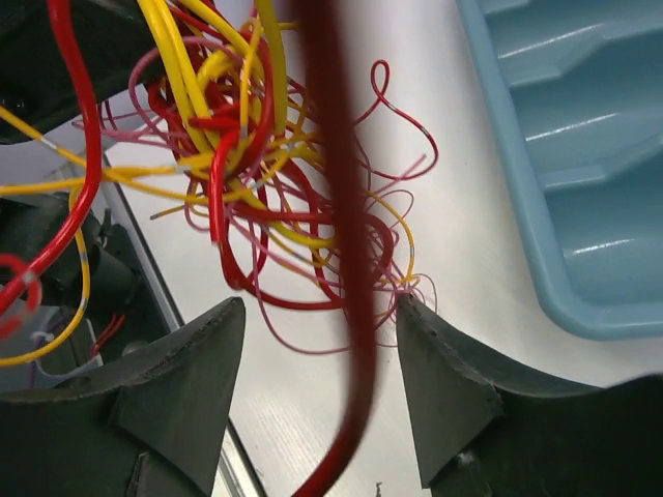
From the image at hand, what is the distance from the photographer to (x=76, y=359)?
41.3cm

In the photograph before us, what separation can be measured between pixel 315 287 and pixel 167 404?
0.30 metres

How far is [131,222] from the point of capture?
502 millimetres

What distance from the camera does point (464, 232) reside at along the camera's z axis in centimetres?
37.0

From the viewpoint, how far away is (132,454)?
6.6 centimetres

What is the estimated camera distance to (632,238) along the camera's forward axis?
1.023ft

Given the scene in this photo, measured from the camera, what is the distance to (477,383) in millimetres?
69

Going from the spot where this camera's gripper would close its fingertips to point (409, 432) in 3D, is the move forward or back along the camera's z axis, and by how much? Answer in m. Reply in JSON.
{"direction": "forward", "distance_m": 0.150}

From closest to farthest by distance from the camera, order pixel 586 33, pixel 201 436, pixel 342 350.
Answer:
1. pixel 201 436
2. pixel 342 350
3. pixel 586 33

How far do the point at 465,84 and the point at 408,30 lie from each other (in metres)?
0.14

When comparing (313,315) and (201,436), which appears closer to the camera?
(201,436)

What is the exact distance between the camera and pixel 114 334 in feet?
1.35

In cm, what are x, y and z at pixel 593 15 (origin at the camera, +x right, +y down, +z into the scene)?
(26.9, -24.5, 41.9)

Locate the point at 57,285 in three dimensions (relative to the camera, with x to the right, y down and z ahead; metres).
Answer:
(-0.226, 0.028, 0.332)

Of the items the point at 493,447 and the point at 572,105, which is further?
the point at 572,105

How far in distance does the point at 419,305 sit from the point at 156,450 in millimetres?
80

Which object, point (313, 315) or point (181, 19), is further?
point (313, 315)

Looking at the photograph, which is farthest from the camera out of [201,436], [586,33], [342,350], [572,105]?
[586,33]

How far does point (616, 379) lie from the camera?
0.28m

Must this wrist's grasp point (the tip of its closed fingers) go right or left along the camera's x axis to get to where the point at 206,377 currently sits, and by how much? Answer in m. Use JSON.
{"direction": "left", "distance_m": 0.027}

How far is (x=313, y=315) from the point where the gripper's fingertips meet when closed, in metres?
0.22

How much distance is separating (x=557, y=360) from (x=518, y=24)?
0.35 metres

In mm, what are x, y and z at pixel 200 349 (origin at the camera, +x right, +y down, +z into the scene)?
(-32, 24, 100)

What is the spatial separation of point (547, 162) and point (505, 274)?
0.380ft

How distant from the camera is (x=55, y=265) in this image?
32.2cm

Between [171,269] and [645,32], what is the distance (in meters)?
0.49

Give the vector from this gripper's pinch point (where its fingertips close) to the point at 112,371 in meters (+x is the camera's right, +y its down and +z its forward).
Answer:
(-0.039, 0.005, -0.067)
